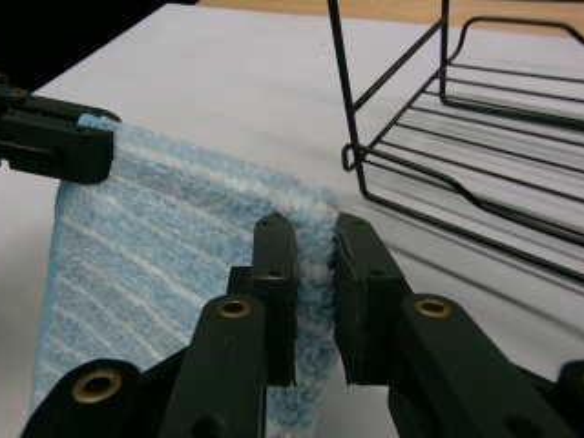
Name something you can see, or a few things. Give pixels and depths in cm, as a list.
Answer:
- cloth (154, 238): 15.4 cm
- rack (508, 137): 25.9 cm

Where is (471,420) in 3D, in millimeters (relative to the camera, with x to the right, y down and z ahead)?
(21, 23, 46)

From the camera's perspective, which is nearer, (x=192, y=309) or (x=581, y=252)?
(x=192, y=309)

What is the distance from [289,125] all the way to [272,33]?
0.179m

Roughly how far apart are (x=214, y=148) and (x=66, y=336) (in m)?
0.196

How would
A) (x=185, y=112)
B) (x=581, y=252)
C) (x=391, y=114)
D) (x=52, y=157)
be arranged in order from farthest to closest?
(x=185, y=112)
(x=391, y=114)
(x=581, y=252)
(x=52, y=157)

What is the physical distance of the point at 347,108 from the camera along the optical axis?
20.6 centimetres

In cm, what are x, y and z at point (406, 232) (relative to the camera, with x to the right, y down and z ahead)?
(6.5, 0.8, 23.0)

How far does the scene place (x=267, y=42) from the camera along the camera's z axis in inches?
16.99

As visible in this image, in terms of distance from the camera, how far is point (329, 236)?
96 mm

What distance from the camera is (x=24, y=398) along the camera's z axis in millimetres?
214

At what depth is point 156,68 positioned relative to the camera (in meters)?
0.461

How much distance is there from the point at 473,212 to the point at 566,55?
16.8cm

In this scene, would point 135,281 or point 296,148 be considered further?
point 296,148

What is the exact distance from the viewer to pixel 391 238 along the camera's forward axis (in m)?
0.229

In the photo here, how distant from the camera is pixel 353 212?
0.814 feet

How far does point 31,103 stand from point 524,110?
28.6 cm

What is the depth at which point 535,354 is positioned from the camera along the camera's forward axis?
0.570 ft
